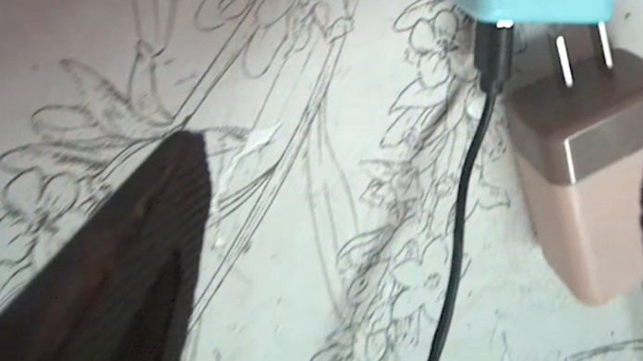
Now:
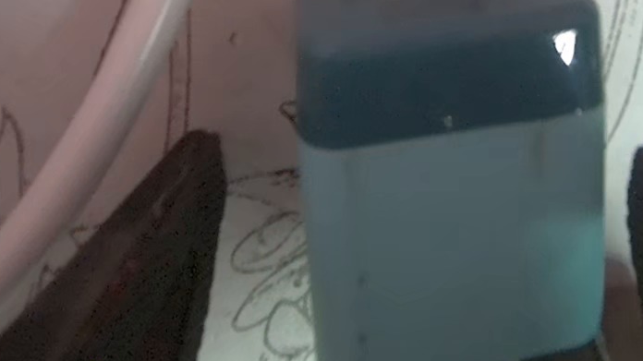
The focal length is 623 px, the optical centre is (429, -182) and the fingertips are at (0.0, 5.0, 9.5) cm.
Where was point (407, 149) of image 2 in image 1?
out of view
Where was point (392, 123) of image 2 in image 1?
out of view
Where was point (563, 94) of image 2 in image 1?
out of view
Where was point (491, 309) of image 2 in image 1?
out of view
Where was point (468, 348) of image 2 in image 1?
[549, 6]
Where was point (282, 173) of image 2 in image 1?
out of view
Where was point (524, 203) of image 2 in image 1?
out of view
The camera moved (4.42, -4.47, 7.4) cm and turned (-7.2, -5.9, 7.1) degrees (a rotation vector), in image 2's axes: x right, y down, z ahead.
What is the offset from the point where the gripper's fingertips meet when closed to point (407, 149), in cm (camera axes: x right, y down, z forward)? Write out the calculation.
In image 1: out of view, so can't triangulate
Depth ≈ 7.7 cm
Right of the camera ≈ -0.3 cm
Down from the camera ≈ 3.8 cm
Offset = (right, down, depth) - fingertips = (-0.3, 3.8, 7.7) - (0.0, 5.0, 9.5) = (-0.3, -1.2, -1.8) cm
Is that point where the fingertips would close? no
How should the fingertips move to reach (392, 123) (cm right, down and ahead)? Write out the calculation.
In image 1: out of view, so can't triangulate
Depth ≈ 7.7 cm
Right of the camera ≈ -0.5 cm
Down from the camera ≈ 3.5 cm
Offset = (right, down, depth) - fingertips = (-0.5, 3.5, 7.7) - (0.0, 5.0, 9.5) = (-0.5, -1.5, -1.8) cm
Is that point where the fingertips would close? no
